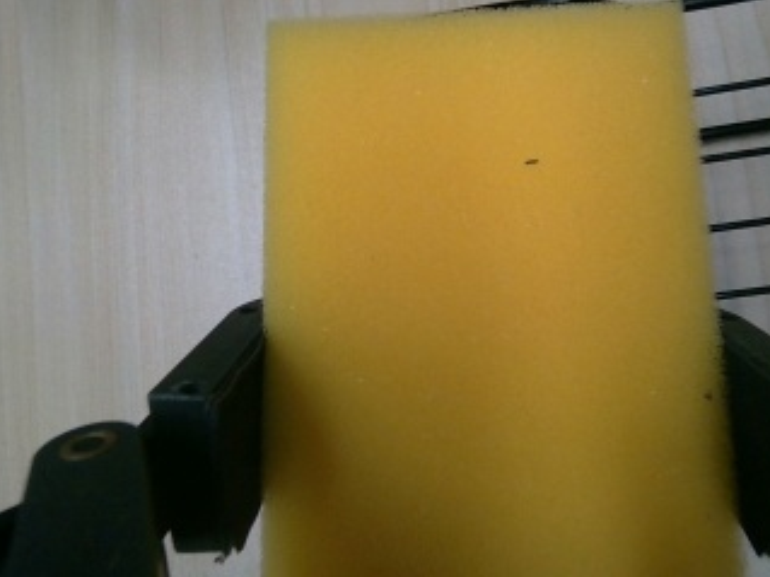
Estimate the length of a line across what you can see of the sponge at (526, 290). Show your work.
Actual size: about 6.6 cm
Opposite edges: (264, 290), (708, 290)
Size in the image = 708 - 264 = 444 px
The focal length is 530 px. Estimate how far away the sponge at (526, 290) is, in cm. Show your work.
Distance = focal length * actual size / size in the image = 530 * 6.6 / 444 = 7.9 cm
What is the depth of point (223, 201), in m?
0.186
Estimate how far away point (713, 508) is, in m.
0.074
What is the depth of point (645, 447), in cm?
7.5
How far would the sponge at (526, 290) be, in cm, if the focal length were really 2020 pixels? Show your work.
Distance = focal length * actual size / size in the image = 2020 * 6.6 / 444 = 30.0 cm
